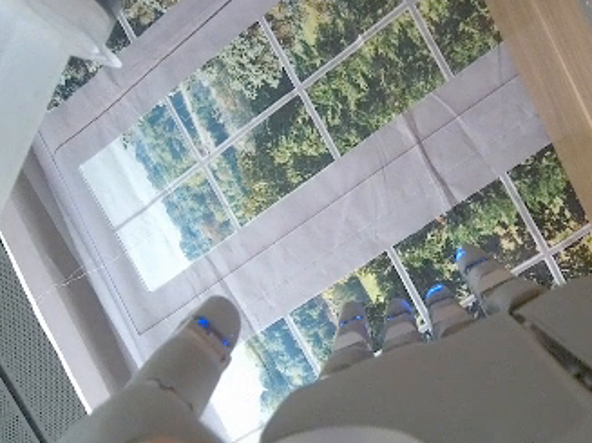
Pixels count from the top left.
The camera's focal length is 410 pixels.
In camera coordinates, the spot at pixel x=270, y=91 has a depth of 65.7 cm.
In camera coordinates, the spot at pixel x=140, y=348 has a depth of 76.4 cm.
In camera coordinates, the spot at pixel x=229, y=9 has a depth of 67.5 cm.
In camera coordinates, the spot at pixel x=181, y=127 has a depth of 71.6 cm.
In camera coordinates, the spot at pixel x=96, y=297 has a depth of 79.0 cm.
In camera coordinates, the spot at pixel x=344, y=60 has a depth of 61.2 cm.
